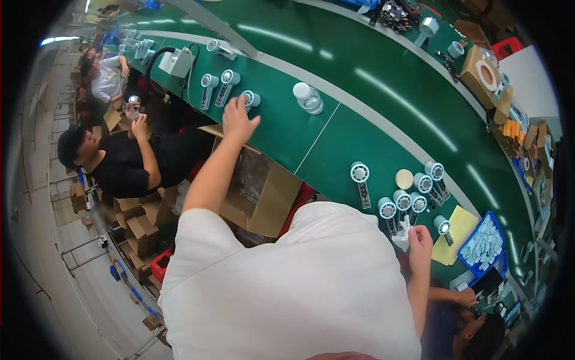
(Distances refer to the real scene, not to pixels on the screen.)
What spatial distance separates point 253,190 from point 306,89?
987 mm

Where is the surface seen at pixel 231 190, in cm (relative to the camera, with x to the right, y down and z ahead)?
(-42.4, 5.3, 137.2)

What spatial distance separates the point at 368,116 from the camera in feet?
1.745

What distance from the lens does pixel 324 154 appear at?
1.982 ft

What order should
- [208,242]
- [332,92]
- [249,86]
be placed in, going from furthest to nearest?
[249,86], [332,92], [208,242]

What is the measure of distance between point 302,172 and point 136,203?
7.512 feet

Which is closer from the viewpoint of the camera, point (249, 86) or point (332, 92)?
point (332, 92)

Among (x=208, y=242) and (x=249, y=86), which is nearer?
(x=208, y=242)

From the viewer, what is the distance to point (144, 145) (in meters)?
0.784

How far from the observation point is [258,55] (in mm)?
593

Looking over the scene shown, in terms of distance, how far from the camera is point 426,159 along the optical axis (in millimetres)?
487

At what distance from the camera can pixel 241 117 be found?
0.496 meters

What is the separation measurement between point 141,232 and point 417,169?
321.8 cm

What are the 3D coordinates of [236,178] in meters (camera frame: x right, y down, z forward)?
(-0.380, -0.036, 1.354)

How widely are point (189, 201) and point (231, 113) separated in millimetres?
287

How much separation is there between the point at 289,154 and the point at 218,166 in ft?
0.966

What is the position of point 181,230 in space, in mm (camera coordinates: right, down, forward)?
(-189, 84, 284)

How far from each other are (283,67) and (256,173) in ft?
2.757

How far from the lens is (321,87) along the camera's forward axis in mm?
565

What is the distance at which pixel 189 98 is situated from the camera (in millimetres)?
711

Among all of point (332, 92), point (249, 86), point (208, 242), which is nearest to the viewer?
point (208, 242)

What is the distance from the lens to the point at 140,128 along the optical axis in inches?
29.78
